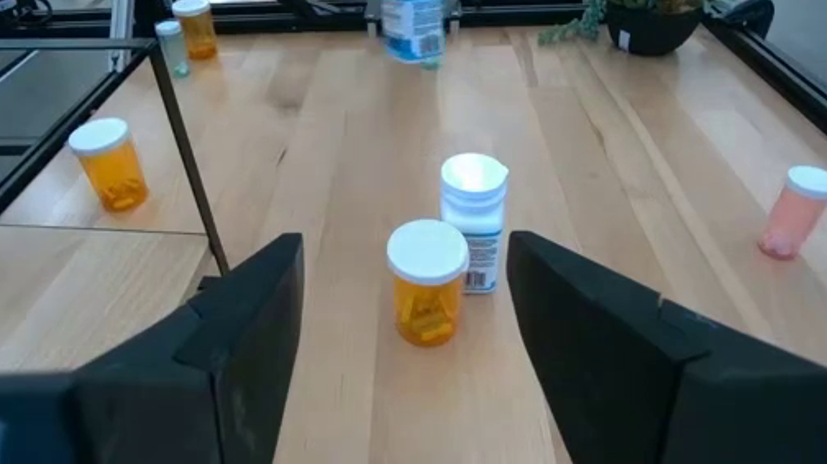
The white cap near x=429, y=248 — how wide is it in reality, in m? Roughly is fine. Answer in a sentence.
The breadth of the white cap near x=429, y=248 is about 0.04 m.
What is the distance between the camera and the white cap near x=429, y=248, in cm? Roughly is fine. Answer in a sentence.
From where the picture was taken, the white cap near x=429, y=248 is about 29 cm away.
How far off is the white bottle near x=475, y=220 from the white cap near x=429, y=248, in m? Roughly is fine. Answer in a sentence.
Measured in 3D, the distance from the white cap near x=429, y=248 to the white bottle near x=475, y=220 is 0.04 m.
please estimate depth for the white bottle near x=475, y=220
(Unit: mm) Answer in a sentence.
Along the camera's viewing axis, the white bottle near x=475, y=220 is 315 mm out.
